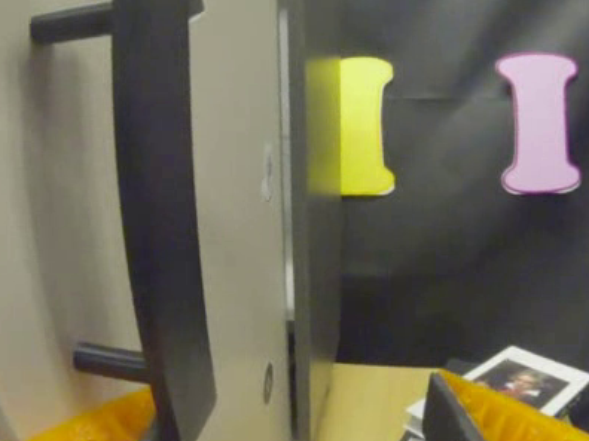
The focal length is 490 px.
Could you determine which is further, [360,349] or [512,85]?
[360,349]

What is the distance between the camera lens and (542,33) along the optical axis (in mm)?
698

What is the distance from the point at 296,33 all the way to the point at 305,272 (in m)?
0.232

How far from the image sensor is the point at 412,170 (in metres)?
0.822

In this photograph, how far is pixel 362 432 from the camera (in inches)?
24.74

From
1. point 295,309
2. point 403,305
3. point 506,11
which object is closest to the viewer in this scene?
point 295,309

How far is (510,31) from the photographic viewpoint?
0.719 metres

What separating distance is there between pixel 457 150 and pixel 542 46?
271 millimetres

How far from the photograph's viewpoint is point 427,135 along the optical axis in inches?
31.67

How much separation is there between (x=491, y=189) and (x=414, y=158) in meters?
0.153

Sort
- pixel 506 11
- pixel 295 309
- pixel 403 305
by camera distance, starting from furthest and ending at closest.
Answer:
pixel 403 305
pixel 506 11
pixel 295 309

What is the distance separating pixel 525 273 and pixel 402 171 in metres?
0.321

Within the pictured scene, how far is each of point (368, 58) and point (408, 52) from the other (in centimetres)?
7.5

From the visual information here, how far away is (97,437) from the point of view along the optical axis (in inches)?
4.15

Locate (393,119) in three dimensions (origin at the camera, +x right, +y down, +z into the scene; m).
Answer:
(0.177, -0.204, 0.818)

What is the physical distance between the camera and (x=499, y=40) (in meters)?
0.730

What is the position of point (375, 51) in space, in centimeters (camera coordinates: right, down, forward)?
(14.7, -34.8, 80.2)

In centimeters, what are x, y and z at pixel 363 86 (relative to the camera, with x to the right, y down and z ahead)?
(12.5, -27.2, 81.6)

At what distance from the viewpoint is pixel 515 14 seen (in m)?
0.708

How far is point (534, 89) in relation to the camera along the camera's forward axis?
28.43 inches

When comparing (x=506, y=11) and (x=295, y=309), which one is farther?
(x=506, y=11)

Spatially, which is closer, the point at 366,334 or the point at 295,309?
the point at 295,309

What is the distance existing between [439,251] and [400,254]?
0.072 m
